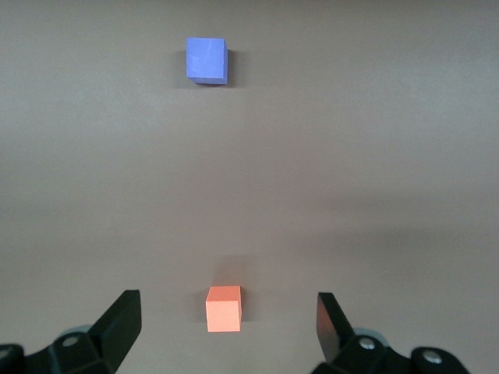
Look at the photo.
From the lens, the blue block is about 47.6 cm away.
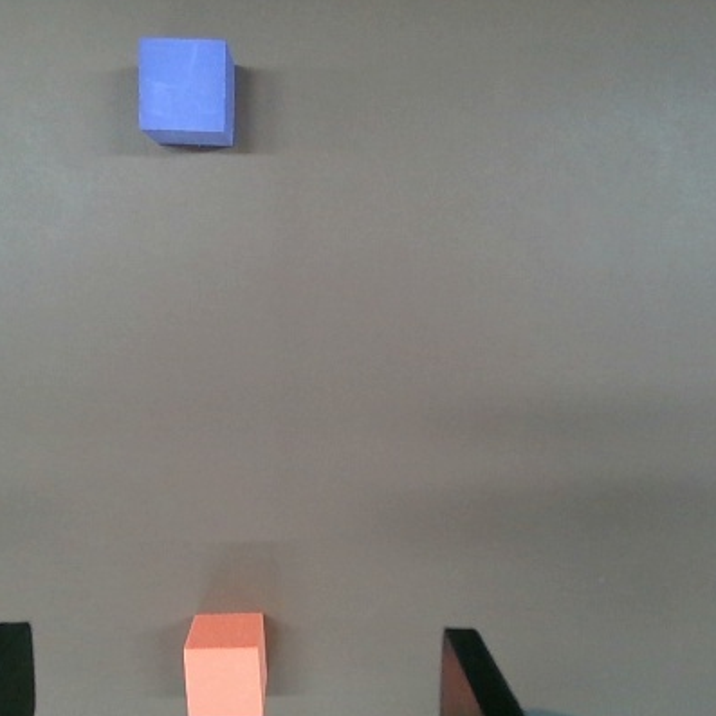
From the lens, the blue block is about 47.5 cm away.
